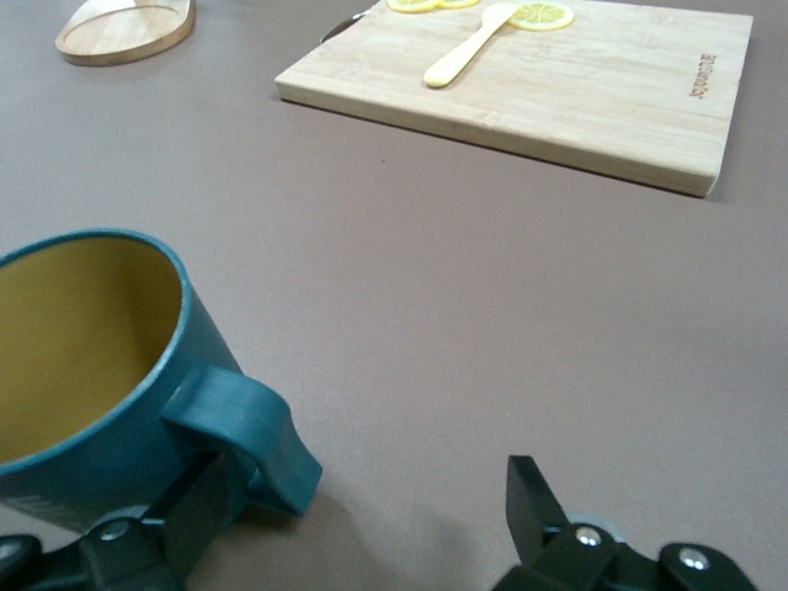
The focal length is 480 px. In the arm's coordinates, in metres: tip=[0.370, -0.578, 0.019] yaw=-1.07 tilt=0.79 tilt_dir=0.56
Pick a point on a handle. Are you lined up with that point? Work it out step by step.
Handle: at (223, 405)
Where the gripper would land if lowered straight down: (376, 506)
Error right in the picture ≈ -0.030 m
Error up in the picture ≈ 0.001 m
Picture right, in the arm's axes = (cos(yaw), sin(yaw)) = (cos(-1.07), sin(-1.07)) = (0.480, -0.877)
Picture up, in the arm's axes = (-sin(yaw), cos(yaw)) = (0.877, 0.480)
Move = error right × picture right + error up × picture up = -0.030 × (0.480, -0.877) + 0.001 × (0.877, 0.480) = (-0.014, 0.027) m
New position = tip + move = (0.370, -0.578) + (-0.014, 0.027) = (0.356, -0.551) m
Distance to move = √((-0.014)² + 0.027²) = 0.030 m
Lined up (within 0.02 m)? 0.030 ≥ 0.02, so no
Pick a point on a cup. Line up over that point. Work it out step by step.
Cup: at (75, 454)
Where the gripper would land if lowered straight down: (376, 506)
Error right in the picture ≈ -0.057 m
Error up in the picture ≈ -0.016 m (as if seen from straight overhead; perspective puts the point's pixel above the landing spot)
Picture right, in the arm's axes = (cos(yaw), sin(yaw)) = (cos(-1.07), sin(-1.07)) = (0.480, -0.877)
Picture up, in the arm's axes = (-sin(yaw), cos(yaw)) = (0.877, 0.480)
Move = error right × picture right + error up × picture up = -0.057 × (0.480, -0.877) + (-0.016) × (0.877, 0.480) = (-0.041, 0.042) m
New position = tip + move = (0.370, -0.578) + (-0.041, 0.042) = (0.329, -0.536) m
Distance to move = √((-0.041)² + 0.042²) = 0.059 m
Lined up before moving (within 0.02 m)? 0.059 ≥ 0.02, so no
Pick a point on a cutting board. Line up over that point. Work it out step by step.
Cutting board: at (624, 92)
Where the gripper would land if lowered straight down: (376, 506)
Error right in the picture ≈ 0.176 m
Error up in the picture ≈ 0.270 m
Picture right, in the arm's axes = (cos(yaw), sin(yaw)) = (cos(-1.07), sin(-1.07)) = (0.480, -0.877)
Picture up, in the arm's axes = (-sin(yaw), cos(yaw)) = (0.877, 0.480)
Move = error right × picture right + error up × picture up = 0.176 × (0.480, -0.877) + 0.270 × (0.877, 0.480) = (0.321, -0.025) m
New position = tip + move = (0.370, -0.578) + (0.321, -0.025) = (0.691, -0.603) m
Distance to move = √(0.321² + (-0.025)²) = 0.322 m
Lined up before moving (within 0.02 m)? 0.322 ≥ 0.02, so no
